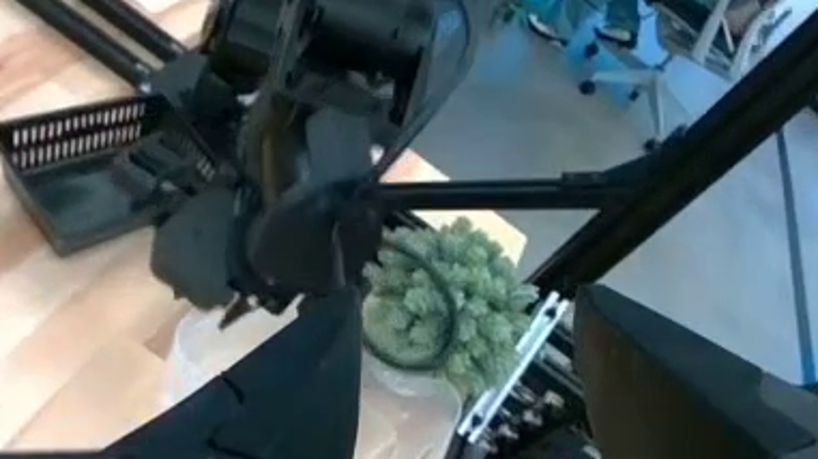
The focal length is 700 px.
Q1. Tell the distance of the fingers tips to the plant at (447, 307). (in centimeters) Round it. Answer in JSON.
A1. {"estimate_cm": 43}

